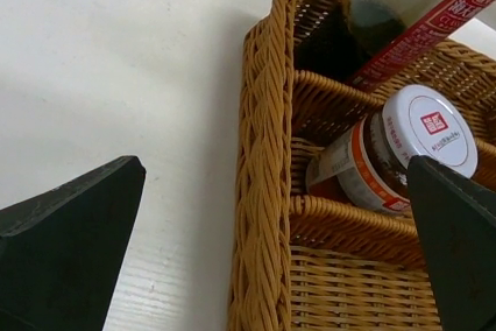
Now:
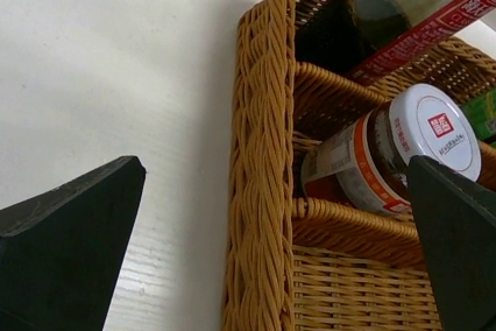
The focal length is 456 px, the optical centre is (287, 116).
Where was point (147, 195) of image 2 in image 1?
[155, 198]
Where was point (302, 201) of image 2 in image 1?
[299, 198]
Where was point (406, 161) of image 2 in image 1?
[401, 159]
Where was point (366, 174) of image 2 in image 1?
[363, 173]
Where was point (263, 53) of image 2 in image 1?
[265, 63]
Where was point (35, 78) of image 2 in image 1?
[54, 94]
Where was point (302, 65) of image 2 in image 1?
[300, 73]
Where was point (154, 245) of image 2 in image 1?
[163, 245]
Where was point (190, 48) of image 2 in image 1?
[198, 63]
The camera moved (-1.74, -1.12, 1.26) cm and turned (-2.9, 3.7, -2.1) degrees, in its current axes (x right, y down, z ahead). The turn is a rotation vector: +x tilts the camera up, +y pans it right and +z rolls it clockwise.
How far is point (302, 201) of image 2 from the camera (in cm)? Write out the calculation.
Same point in image 1: (299, 198)
Lens distortion: small
With the camera's turn undone = (299, 198) rotated by (2.9, -3.7, 2.1) degrees = (267, 174)
Parallax in x = 267 - 302 = -35 px
Pixels from centre = 267 - 287 = -20 px
Depth = (focal length × move right - pixels from centre × move ahead) / parallax = (456 × (-1.74) - (-20) × 1.26) / (-35) = (-793.44 - (-25.2)) / (-35) = -768.24 / (-35) = 21.9 cm
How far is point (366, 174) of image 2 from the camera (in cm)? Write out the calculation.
Same point in image 1: (363, 173)
Lens distortion: small
With the camera's turn undone = (363, 173) rotated by (2.9, -3.7, 2.1) degrees = (331, 151)
Parallax in x = 331 - 366 = -35 px
Pixels from centre = 331 - 287 = 44 px
Depth = (focal length × move right - pixels from centre × move ahead) / parallax = (456 × (-1.74) - 44 × 1.26) / (-35) = (-793.44 - 55.44) / (-35) = -848.88 / (-35) = 24.3 cm
